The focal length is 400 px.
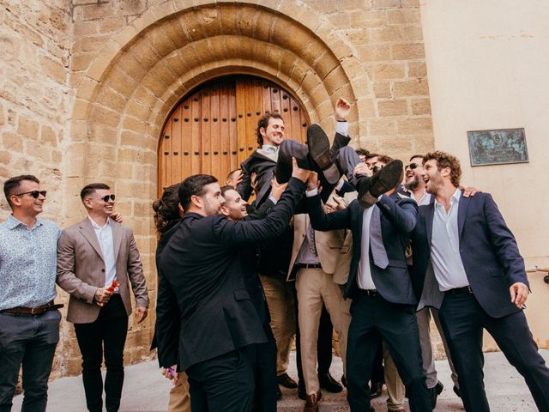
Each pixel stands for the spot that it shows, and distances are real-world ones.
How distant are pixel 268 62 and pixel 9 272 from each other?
3.91m

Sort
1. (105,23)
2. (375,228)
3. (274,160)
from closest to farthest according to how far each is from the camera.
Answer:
(375,228), (274,160), (105,23)

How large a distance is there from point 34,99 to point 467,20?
16.7ft

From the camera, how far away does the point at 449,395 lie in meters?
3.16

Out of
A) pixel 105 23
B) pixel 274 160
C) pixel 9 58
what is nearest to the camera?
pixel 274 160

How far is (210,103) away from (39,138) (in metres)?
2.19

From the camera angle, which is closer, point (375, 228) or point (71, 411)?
point (375, 228)

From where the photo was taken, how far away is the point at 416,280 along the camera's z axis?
279 centimetres

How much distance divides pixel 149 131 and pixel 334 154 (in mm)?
3489

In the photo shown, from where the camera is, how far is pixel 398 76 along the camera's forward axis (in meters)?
4.71

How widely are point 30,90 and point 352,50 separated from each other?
370 cm

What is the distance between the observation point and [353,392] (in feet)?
8.16

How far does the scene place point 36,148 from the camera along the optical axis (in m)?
4.48

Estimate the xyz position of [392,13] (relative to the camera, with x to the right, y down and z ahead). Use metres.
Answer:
(1.42, -2.32, 4.82)

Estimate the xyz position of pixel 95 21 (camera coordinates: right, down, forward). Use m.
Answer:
(-2.27, -2.35, 5.09)

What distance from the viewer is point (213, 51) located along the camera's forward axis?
208 inches

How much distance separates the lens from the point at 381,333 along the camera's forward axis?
2482 millimetres

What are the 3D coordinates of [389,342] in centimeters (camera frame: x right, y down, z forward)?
(70, 83, 244)

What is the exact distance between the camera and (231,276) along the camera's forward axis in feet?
6.98

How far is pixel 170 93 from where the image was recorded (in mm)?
5406

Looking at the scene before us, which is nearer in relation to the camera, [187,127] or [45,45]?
[45,45]

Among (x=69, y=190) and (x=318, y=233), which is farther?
(x=69, y=190)

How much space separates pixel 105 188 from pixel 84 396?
6.44ft
